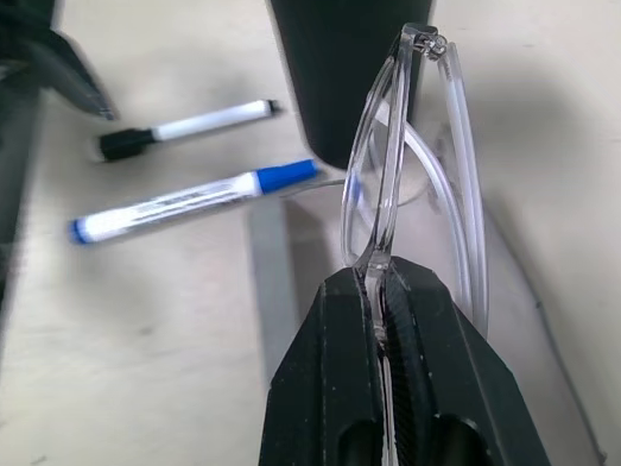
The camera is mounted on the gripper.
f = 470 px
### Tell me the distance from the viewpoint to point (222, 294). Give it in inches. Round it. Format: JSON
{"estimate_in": 9}

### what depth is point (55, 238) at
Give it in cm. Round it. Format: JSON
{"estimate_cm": 26}

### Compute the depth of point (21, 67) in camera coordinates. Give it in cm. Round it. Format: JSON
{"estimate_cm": 21}

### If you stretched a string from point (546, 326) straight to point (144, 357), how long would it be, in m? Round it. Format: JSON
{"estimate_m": 0.18}

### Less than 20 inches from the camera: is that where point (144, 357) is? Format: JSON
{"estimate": true}

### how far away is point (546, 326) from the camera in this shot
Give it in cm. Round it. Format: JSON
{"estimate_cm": 19}

